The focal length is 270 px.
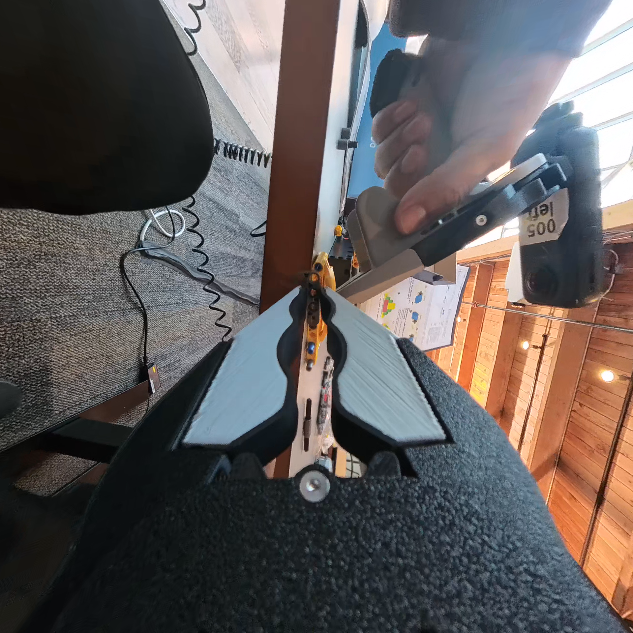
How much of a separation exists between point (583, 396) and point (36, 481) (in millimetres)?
4480

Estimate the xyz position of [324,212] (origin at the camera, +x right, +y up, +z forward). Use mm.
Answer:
(6, 77, 198)

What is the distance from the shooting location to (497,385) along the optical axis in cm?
450.1

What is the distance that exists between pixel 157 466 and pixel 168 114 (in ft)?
0.54

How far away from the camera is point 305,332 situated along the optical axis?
0.526ft

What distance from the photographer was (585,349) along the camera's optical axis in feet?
10.11

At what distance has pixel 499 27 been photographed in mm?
128

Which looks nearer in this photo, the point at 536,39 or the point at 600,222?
the point at 536,39

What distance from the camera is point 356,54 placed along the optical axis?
0.26m

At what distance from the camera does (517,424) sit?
4089 mm

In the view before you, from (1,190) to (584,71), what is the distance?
27.431ft

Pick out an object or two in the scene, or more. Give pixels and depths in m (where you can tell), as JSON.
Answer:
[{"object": "black chair", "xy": [85, 103], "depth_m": 0.104}, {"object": "coiled cable", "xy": [205, 267]}]

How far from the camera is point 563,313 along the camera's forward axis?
322.9 centimetres

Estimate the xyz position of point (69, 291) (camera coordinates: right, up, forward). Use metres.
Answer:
(-0.629, 0.063, 0.677)

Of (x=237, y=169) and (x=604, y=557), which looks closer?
(x=237, y=169)

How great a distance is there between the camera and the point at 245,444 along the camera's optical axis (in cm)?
6.3

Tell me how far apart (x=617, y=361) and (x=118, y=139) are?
414.2cm

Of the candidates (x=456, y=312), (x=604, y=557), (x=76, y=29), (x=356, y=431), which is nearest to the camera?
(x=356, y=431)
